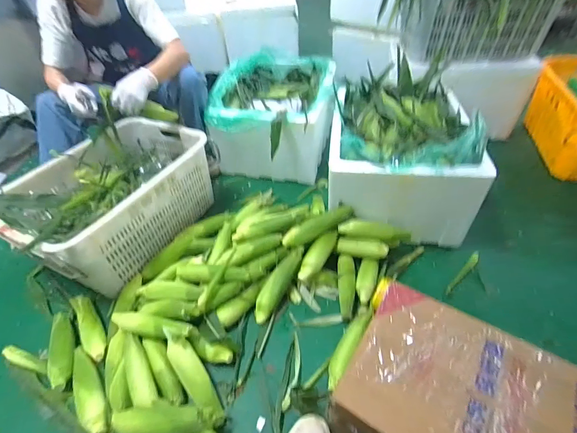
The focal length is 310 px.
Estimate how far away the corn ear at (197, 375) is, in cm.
76.3
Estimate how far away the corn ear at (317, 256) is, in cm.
95.4
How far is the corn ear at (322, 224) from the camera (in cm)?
97.4
